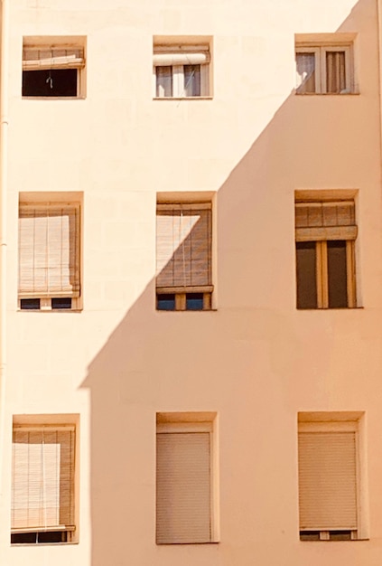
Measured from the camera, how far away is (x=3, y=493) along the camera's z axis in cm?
1888

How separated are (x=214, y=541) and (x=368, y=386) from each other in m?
2.33

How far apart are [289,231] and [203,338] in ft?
4.97

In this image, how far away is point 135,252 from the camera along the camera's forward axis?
1945 centimetres

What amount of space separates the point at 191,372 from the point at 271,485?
1469 millimetres

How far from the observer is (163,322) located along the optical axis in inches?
759

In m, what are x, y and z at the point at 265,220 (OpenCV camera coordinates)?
(0.81, -0.69, 19.53)

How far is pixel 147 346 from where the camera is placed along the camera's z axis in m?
19.2

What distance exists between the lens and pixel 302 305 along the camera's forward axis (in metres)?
19.7

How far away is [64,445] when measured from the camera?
63.3 ft

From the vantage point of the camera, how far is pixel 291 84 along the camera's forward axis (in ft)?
64.9

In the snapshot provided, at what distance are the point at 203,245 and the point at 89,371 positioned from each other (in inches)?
75.0

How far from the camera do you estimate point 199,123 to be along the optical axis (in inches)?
776

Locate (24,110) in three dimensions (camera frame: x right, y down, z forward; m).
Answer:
(-1.84, -1.90, 19.78)

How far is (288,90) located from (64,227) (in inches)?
114

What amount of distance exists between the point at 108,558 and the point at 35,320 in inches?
105

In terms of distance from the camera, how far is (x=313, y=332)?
1925cm

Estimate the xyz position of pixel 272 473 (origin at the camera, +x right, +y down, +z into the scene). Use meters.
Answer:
(0.86, 2.02, 19.00)
